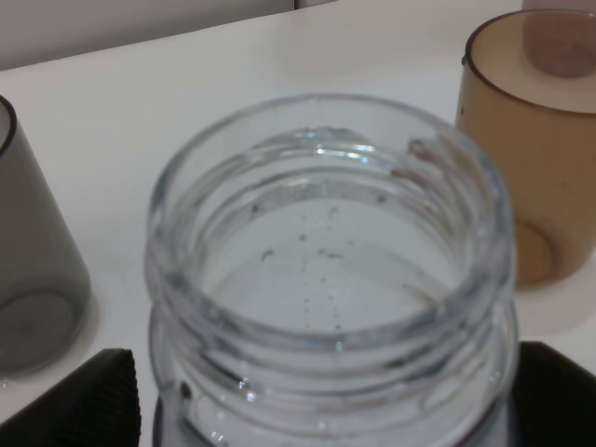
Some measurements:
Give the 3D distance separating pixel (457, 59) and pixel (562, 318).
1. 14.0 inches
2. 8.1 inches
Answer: 2. 8.1 inches
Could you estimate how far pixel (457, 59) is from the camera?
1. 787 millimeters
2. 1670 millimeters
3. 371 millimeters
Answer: 3. 371 millimeters
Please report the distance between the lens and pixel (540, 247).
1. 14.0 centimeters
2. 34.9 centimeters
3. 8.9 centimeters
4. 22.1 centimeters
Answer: 4. 22.1 centimeters
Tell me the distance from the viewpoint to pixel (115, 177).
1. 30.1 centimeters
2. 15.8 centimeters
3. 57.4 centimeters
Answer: 1. 30.1 centimeters
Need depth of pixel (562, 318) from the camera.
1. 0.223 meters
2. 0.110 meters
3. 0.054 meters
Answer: 1. 0.223 meters
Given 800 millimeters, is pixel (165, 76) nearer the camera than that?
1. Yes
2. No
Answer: 1. Yes
